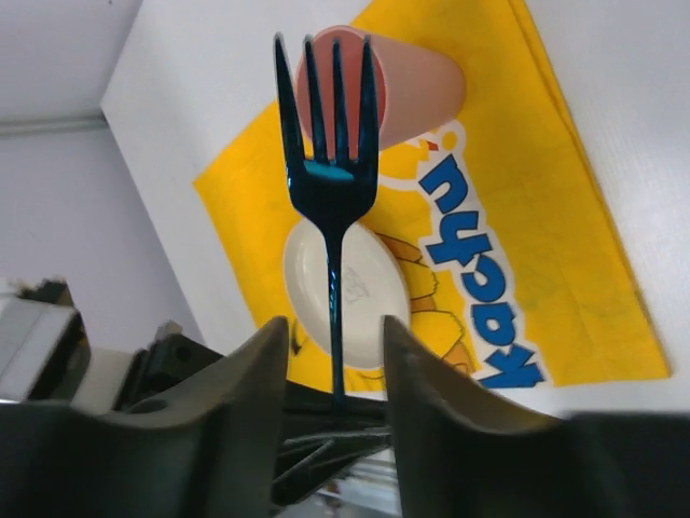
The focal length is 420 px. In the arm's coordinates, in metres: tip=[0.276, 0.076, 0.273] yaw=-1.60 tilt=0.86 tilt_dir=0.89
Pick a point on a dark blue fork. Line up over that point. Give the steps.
Dark blue fork: at (329, 183)
Where the gripper would land: (564, 196)
Gap right in the image ≈ -0.010 m
Gap up in the image ≈ 0.045 m
Image right, in the arm's axes = (cos(yaw), sin(yaw)) = (cos(-1.60), sin(-1.60)) = (-0.029, -1.000)
Image up, in the arm's axes = (-sin(yaw), cos(yaw)) = (1.000, -0.029)
Move = gap right × image right + gap up × image up = -0.010 × (-0.029, -1.000) + 0.045 × (1.000, -0.029) = (0.045, 0.009) m
Goal = tip + move = (0.276, 0.076) + (0.045, 0.009) = (0.321, 0.085) m
Length of the move = √(0.045² + 0.009²) = 0.046 m
Lined up before moving (within 0.02 m)? 0.046 ≥ 0.02, so no
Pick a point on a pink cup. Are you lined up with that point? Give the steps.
Pink cup: at (415, 81)
Where the gripper would land: (564, 196)
Gap right in the image ≈ -0.083 m
Gap up in the image ≈ 0.081 m
Image right, in the arm's axes = (cos(yaw), sin(yaw)) = (cos(-1.60), sin(-1.60)) = (-0.029, -1.000)
Image up, in the arm's axes = (-sin(yaw), cos(yaw)) = (1.000, -0.029)
Move = gap right × image right + gap up × image up = -0.083 × (-0.029, -1.000) + 0.081 × (1.000, -0.029) = (0.083, 0.081) m
Goal = tip + move = (0.276, 0.076) + (0.083, 0.081) = (0.359, 0.157) m
Length of the move = √(0.083² + 0.081²) = 0.116 m
Lined up (within 0.02 m)? 0.116 ≥ 0.02, so no
